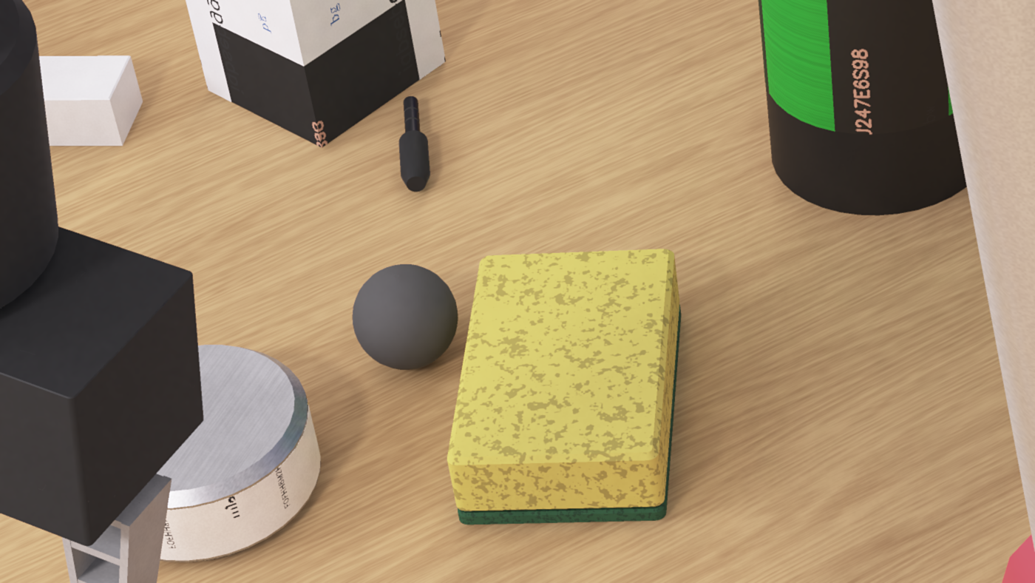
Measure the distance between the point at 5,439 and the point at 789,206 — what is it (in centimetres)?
56.4

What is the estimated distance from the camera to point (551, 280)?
3.233ft

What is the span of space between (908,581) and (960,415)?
0.274 ft

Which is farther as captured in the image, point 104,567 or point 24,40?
point 104,567

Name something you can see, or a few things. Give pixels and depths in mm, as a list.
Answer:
- block [89, 99]: 1129 mm
- ball [405, 317]: 980 mm

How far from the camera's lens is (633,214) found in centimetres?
106.2

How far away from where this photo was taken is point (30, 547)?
95.9cm

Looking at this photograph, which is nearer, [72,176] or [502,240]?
[502,240]

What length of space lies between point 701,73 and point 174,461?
1.048 feet

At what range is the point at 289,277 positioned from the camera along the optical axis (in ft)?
3.475

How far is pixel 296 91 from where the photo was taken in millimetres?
1111

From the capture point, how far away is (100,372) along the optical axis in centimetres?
52.4

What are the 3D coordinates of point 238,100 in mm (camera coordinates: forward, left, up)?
(1152, 121, 83)

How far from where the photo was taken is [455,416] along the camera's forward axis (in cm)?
93.7

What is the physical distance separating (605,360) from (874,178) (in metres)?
0.152

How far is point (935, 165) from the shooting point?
1030 mm

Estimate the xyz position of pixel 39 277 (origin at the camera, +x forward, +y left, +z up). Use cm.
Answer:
(54.6, 9.8, 0.3)

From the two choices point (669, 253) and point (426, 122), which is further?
point (426, 122)
